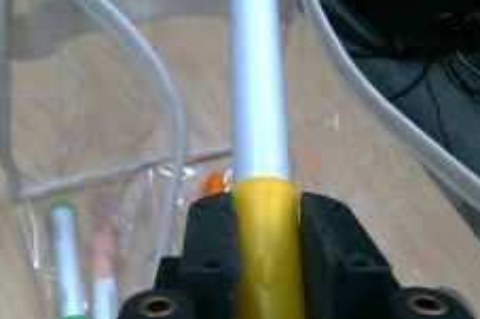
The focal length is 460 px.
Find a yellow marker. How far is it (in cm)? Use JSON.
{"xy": [263, 193], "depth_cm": 10.8}
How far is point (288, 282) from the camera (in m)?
0.095
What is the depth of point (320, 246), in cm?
8.5
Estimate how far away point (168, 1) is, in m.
0.277
